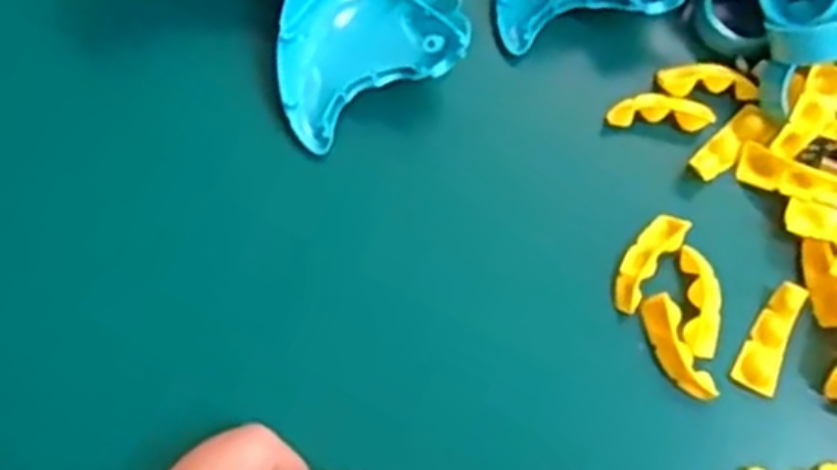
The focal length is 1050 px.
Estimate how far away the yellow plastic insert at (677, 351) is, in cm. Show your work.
Edges: (651, 295), (699, 401)
Physical size ≈ 3.1 cm
Apparent size = √((699 − 651)² + (401 − 295)²) = 116 px
Distance from the camera = focal length × physical size ÷ apparent size = 1050 × 3.1 ÷ 116 = 28.1 cm
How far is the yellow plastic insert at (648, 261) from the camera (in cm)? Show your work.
Edges: (679, 218), (614, 307)
Physical size ≈ 3.1 cm
Apparent size = √((679 − 614)² + (307 − 218)²) = 110 px
Distance from the camera = focal length × physical size ÷ apparent size = 1050 × 3.1 ÷ 110 = 29.6 cm
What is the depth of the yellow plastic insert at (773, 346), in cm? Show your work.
Edges: (787, 281), (749, 391)
Physical size ≈ 3.1 cm
Apparent size = √((787 − 749)² + (391 − 281)²) = 116 px
Distance from the camera = focal length × physical size ÷ apparent size = 1050 × 3.1 ÷ 116 = 28.1 cm
